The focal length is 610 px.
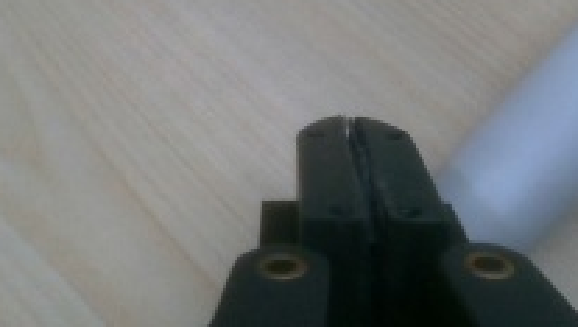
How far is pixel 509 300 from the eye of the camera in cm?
6.4

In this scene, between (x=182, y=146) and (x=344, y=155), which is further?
(x=182, y=146)

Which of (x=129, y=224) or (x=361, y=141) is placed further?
(x=129, y=224)

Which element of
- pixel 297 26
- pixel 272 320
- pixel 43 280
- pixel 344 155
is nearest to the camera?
pixel 272 320

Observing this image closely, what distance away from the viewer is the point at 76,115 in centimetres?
13.8

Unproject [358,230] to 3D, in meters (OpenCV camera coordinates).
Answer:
(0.009, 0.008, 0.076)

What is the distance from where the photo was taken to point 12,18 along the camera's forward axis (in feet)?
0.485

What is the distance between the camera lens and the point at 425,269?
0.248ft

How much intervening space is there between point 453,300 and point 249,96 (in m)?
0.084

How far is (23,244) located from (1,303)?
0.040 ft

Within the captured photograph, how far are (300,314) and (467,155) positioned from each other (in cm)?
6.7

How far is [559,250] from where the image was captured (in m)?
0.126

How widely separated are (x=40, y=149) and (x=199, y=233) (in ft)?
0.136

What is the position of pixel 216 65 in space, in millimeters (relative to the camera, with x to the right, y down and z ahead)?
(-17, -23, 142)

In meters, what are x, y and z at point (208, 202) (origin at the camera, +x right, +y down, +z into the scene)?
(-0.017, 0.008, 0.131)

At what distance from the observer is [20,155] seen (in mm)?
135

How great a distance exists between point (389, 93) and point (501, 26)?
0.112ft

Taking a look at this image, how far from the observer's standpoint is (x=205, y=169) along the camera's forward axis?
5.25 inches

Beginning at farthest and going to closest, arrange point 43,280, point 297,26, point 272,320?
1. point 297,26
2. point 43,280
3. point 272,320

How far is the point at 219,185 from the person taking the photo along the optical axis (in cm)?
13.2

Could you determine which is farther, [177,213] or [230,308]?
[177,213]

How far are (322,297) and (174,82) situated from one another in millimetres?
88

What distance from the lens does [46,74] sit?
142mm
